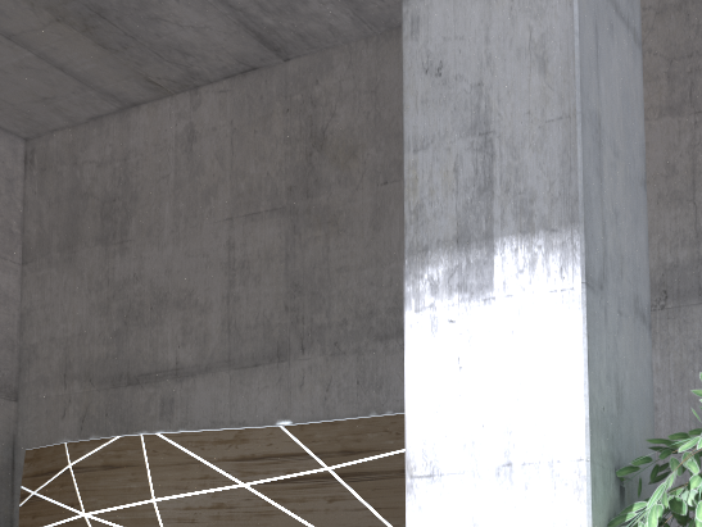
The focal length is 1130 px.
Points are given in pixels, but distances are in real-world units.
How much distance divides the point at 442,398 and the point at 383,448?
393 cm

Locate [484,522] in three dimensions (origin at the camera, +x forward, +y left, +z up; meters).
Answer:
(2.24, -0.27, -0.52)

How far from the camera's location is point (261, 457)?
655cm

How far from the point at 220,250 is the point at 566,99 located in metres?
4.98

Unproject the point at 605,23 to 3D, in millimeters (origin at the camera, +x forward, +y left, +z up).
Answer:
(2649, -560, 514)

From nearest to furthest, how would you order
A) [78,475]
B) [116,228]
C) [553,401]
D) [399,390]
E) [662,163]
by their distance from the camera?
[553,401]
[662,163]
[399,390]
[78,475]
[116,228]

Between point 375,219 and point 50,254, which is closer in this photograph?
point 375,219

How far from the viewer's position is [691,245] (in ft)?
18.8

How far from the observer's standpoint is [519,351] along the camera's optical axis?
232 centimetres

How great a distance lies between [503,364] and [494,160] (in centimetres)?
44

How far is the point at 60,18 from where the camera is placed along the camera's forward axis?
689cm

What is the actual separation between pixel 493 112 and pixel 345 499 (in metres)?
4.11

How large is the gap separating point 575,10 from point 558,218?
1.43 feet

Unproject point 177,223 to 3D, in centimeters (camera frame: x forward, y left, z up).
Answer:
(747, 112, 24)

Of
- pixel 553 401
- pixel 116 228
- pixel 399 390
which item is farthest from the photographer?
pixel 116 228

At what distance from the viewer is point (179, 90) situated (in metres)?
7.71

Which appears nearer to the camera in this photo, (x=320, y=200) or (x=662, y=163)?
(x=662, y=163)

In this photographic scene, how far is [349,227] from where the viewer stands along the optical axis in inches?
267

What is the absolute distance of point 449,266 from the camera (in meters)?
2.45

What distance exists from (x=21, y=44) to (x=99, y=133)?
1008mm

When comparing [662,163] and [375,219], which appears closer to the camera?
[662,163]

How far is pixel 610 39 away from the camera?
8.77 feet

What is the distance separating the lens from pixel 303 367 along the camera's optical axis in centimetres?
668
